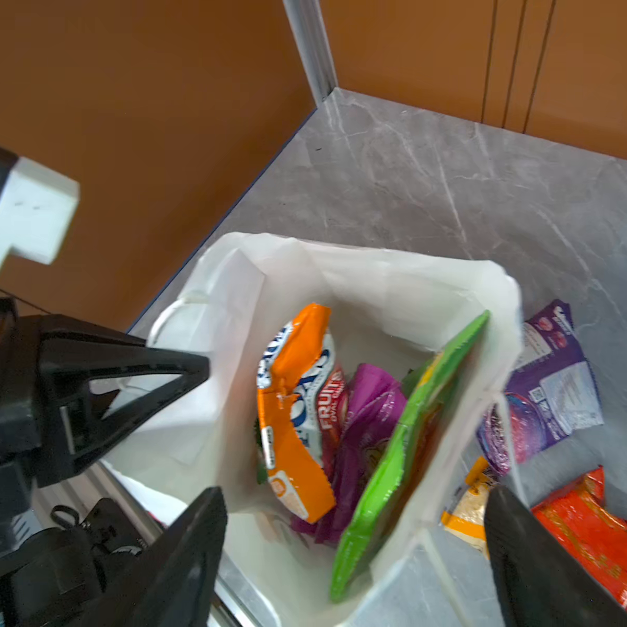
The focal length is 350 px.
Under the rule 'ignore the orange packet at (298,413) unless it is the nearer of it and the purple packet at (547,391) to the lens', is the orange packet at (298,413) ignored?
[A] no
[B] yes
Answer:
A
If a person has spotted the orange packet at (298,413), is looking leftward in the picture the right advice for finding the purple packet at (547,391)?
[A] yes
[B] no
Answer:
B
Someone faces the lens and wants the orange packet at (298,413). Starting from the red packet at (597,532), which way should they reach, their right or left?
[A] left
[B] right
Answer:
B
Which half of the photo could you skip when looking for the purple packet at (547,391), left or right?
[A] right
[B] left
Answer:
B
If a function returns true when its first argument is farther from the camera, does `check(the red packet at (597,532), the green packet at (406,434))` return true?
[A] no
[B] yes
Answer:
B
